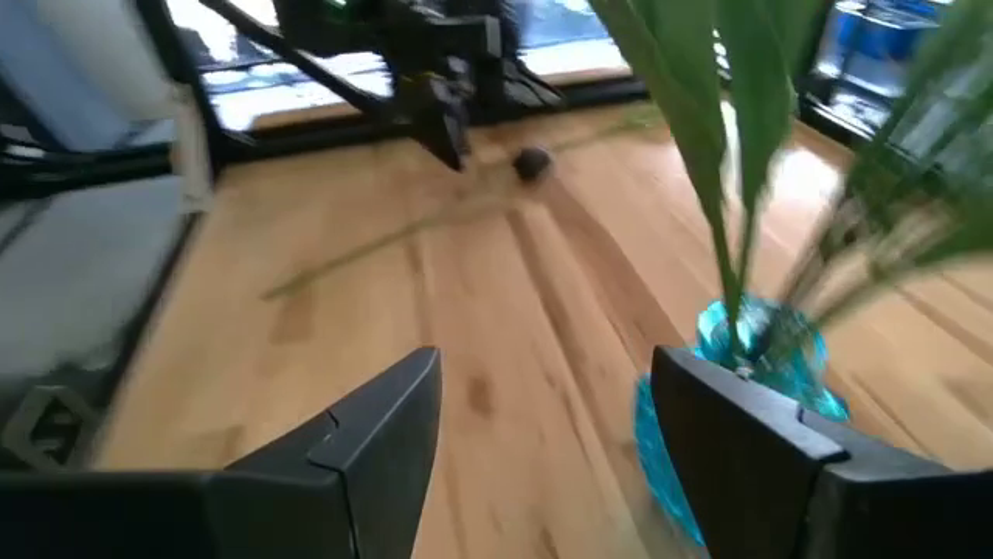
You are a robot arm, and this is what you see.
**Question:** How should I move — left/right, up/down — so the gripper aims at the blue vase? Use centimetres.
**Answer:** right: 9.8 centimeters and down: 4.5 centimeters

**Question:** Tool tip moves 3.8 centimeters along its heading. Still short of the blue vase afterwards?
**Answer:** yes

